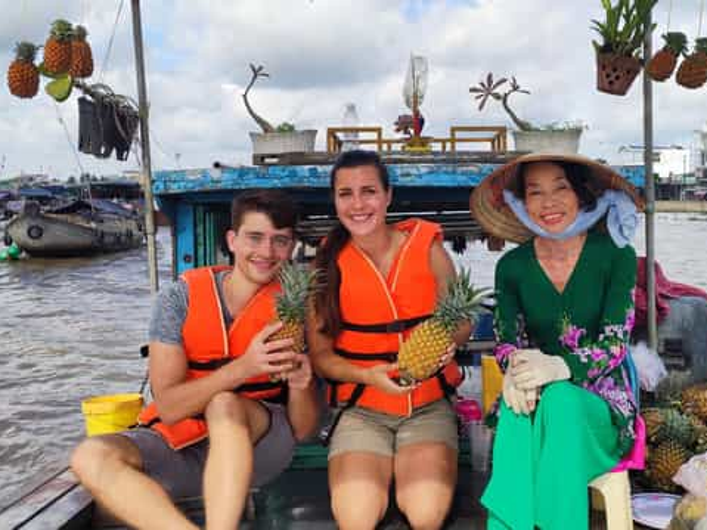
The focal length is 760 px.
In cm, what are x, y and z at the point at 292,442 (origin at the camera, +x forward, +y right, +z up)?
(321, -25, -75)

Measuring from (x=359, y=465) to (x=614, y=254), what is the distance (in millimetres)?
1292

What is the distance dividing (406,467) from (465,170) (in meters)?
1.71

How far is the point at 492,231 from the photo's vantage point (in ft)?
10.9

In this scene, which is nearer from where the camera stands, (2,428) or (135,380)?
(2,428)

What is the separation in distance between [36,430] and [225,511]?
6240 millimetres

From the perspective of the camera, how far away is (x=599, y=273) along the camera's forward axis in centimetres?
290

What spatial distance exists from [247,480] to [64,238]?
92.8ft

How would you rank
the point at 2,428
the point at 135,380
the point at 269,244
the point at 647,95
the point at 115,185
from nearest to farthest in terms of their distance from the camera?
the point at 269,244
the point at 647,95
the point at 2,428
the point at 135,380
the point at 115,185

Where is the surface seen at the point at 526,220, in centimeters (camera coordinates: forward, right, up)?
(290, 66, 17)

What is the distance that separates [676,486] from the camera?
11.3ft

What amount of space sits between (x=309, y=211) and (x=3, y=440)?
470 centimetres

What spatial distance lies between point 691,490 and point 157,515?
73.7 inches

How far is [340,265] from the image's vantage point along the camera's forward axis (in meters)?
3.22

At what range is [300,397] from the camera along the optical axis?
10.3ft

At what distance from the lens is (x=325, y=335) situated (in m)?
3.19

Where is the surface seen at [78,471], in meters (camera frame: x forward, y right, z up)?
(2.87, -1.03, -0.77)

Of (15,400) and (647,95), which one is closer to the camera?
(647,95)

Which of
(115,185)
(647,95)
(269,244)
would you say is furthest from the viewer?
(115,185)

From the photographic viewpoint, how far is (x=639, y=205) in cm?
323

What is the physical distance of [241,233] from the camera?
3.11 meters

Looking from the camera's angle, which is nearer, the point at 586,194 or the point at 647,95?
the point at 586,194

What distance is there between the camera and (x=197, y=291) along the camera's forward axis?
10.4 ft
